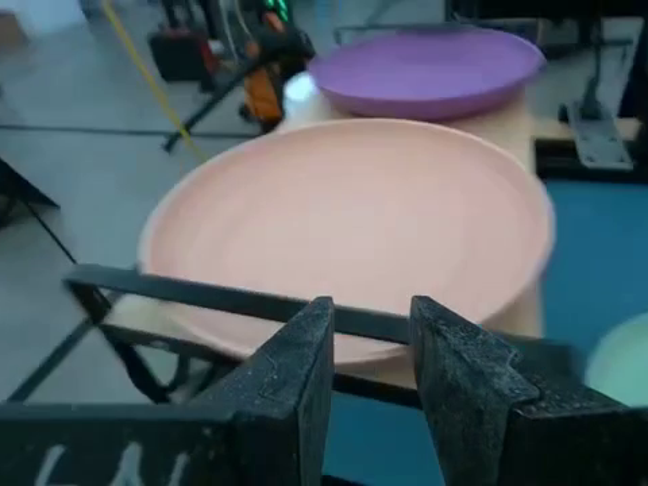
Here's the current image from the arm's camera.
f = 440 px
Pixel (393, 112) is at a depth of 31.7 centimeters.
In this image, the depth of pixel (446, 350) is roughly 8.0 centimeters.
The distance of pixel (193, 234) from pixel (446, 350) is about 18.2 centimeters.
Measured from the camera, pixel (19, 330) is 156.6 centimeters away.
Measured from the camera, pixel (193, 234) is 23.5 centimeters away.
